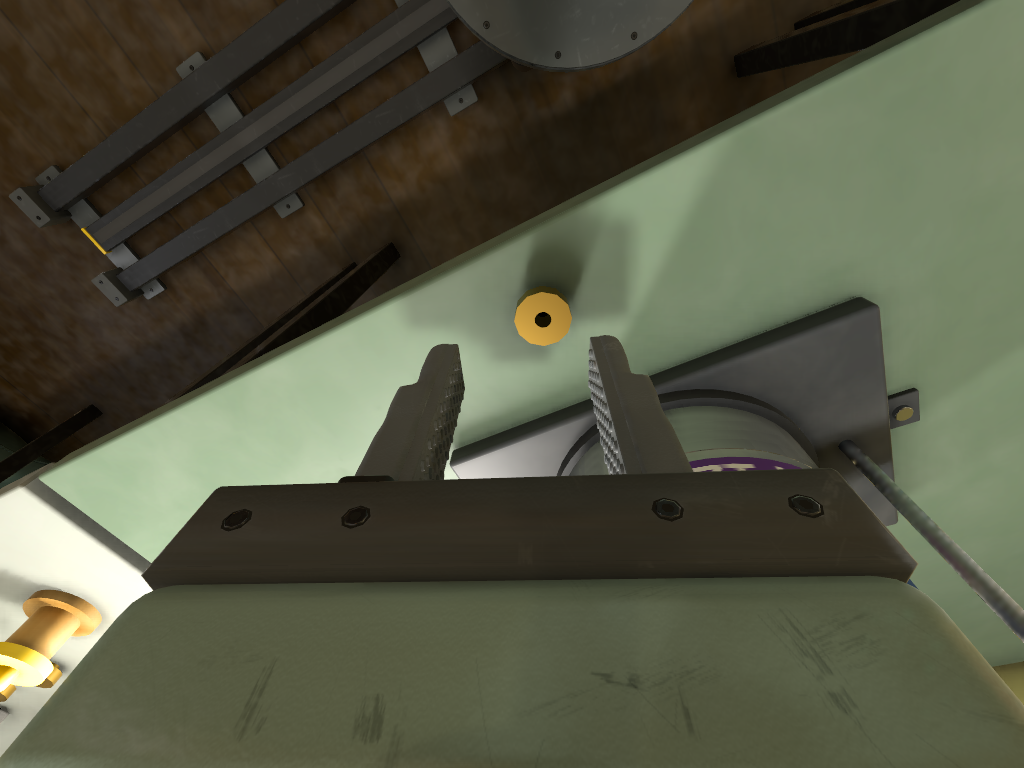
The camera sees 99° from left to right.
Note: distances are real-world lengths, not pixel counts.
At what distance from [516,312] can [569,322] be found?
0.092 feet

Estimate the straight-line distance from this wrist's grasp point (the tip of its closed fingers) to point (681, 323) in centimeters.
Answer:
12.1

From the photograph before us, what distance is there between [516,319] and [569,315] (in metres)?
0.027

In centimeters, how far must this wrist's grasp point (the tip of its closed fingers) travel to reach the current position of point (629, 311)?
10.2

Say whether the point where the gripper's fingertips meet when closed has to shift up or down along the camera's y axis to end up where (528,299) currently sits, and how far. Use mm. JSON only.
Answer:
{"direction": "up", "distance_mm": 35}

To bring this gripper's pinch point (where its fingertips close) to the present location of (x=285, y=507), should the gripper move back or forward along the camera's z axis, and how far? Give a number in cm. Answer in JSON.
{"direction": "back", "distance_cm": 8.8}

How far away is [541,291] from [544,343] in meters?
0.029

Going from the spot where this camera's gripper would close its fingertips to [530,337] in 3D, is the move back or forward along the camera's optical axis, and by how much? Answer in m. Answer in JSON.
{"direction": "forward", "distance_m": 0.070}

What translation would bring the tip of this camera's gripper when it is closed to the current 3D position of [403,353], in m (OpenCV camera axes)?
(-0.069, -0.010, 0.095)

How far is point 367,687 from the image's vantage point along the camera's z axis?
4.9 centimetres

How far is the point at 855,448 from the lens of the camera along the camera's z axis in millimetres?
251

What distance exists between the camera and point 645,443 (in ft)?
0.334

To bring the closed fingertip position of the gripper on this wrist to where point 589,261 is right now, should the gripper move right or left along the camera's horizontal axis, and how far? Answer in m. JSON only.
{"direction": "right", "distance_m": 0.035}

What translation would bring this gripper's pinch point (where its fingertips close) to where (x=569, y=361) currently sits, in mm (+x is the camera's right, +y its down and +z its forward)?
(29, -6, 93)

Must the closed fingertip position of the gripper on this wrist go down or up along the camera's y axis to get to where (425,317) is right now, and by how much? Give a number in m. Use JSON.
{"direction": "up", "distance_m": 0.030}

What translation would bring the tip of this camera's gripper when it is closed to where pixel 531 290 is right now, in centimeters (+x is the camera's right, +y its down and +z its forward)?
(0.5, -4.1, 6.5)

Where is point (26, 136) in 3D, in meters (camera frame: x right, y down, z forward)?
(-0.971, -0.495, 0.878)

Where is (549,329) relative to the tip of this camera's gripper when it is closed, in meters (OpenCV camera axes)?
(0.015, -0.021, 0.067)

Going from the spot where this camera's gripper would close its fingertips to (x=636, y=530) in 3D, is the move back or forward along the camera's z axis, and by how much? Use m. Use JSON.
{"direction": "back", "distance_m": 0.098}

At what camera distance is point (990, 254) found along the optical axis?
21.8 cm
